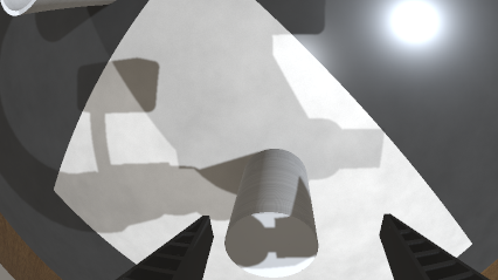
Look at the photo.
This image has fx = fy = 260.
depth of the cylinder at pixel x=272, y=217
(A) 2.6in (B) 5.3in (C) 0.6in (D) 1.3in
B
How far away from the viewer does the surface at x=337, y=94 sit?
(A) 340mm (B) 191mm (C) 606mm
B
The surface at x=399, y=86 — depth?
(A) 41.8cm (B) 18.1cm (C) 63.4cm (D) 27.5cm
B
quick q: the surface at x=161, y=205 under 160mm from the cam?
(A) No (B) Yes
A
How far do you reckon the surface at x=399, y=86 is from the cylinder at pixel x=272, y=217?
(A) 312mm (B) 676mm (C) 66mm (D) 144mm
D
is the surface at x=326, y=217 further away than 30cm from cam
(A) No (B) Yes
A
